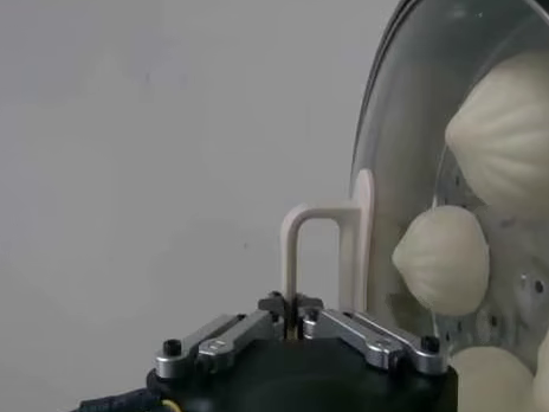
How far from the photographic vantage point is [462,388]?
0.205 metres

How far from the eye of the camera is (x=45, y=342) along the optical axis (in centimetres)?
56.2

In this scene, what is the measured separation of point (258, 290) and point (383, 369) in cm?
41.6

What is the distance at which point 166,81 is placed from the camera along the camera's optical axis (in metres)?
0.517

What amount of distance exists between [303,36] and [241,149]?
170 mm

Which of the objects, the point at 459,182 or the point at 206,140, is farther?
the point at 206,140

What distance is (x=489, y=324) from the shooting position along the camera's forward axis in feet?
0.827

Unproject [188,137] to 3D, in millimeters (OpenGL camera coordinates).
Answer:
(-117, 92, -526)

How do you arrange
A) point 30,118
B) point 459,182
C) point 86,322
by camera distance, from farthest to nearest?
point 86,322, point 30,118, point 459,182

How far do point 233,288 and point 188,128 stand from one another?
231 millimetres

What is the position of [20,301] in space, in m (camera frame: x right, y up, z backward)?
(-0.369, -0.138, -0.553)

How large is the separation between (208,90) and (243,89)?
0.046m

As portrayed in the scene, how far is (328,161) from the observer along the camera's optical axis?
0.534m

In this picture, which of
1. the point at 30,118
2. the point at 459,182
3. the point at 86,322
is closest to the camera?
the point at 459,182

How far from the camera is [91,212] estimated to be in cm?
53.8

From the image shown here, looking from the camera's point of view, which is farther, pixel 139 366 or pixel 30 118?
pixel 139 366

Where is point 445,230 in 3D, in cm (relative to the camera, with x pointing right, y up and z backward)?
(11.3, -1.6, -25.8)

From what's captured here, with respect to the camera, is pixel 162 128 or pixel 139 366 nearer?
pixel 162 128

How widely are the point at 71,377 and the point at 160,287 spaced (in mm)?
199

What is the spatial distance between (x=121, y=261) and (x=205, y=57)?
304 millimetres

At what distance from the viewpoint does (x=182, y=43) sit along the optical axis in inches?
20.17

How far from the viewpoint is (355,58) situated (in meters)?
0.521

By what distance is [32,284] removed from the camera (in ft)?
1.804
